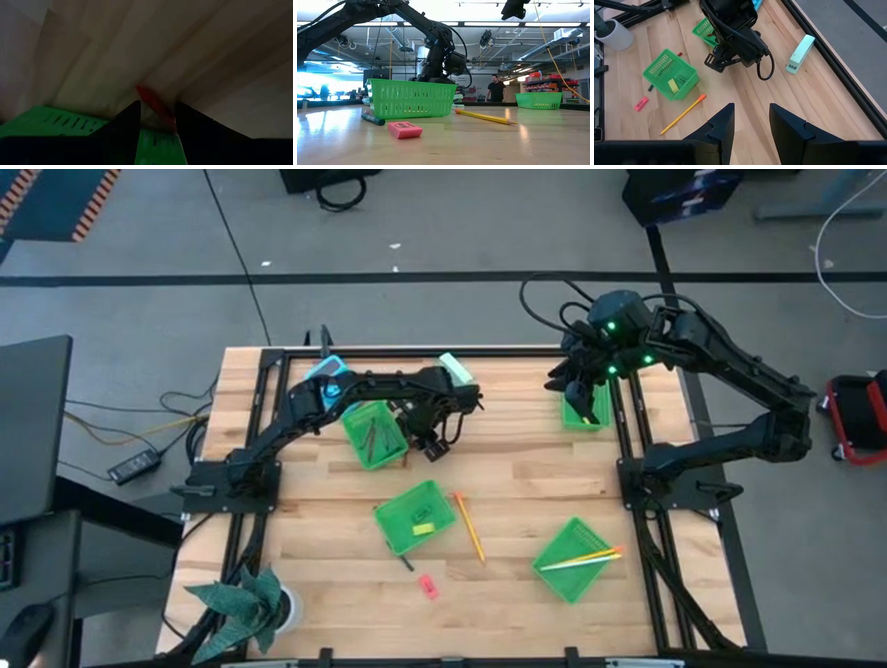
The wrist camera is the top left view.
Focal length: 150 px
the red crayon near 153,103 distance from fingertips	1.1 cm
